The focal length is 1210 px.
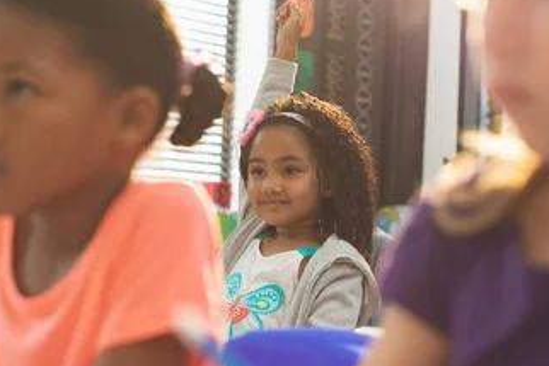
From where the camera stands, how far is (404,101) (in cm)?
648

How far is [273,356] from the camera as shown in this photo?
1.25 meters

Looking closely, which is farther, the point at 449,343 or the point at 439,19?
the point at 439,19

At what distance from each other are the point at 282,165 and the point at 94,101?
5.39 feet

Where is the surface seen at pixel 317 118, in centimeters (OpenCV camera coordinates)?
(9, -14, 261)

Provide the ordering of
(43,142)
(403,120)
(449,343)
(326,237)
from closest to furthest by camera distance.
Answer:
1. (449,343)
2. (43,142)
3. (326,237)
4. (403,120)

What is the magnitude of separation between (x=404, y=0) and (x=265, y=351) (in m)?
5.42

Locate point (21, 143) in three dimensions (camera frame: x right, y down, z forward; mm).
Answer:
(-178, -27, 864)

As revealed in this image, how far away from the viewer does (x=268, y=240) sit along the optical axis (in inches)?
101

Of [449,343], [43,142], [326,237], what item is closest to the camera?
[449,343]

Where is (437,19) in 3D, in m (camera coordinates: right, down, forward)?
(0.91, -0.91, 6.71)

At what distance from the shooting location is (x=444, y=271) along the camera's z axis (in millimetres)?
736

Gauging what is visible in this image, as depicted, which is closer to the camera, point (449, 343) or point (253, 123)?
point (449, 343)

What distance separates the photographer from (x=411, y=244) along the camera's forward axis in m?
0.76

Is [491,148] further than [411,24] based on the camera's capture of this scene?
No

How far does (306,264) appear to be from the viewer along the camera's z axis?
7.97 feet

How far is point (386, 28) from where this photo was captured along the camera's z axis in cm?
643

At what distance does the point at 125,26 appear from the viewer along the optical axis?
93 centimetres

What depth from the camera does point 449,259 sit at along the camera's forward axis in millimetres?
736

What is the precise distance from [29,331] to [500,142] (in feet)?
1.30

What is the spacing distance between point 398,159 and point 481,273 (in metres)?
5.82

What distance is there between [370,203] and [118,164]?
1689 mm

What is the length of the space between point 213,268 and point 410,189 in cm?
569
